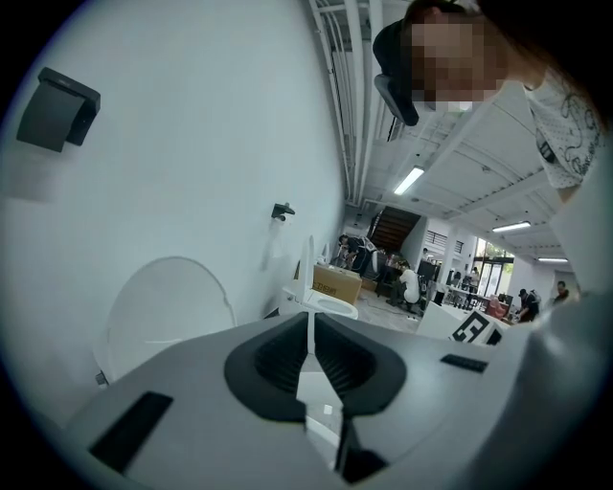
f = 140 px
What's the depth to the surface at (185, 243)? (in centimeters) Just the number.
45.4
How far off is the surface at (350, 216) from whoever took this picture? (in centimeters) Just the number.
517.7
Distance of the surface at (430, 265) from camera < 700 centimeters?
Yep
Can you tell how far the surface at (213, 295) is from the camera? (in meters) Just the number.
0.321
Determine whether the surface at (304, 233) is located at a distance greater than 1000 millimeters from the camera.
Yep
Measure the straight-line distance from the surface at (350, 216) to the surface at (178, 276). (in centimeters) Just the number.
538.3
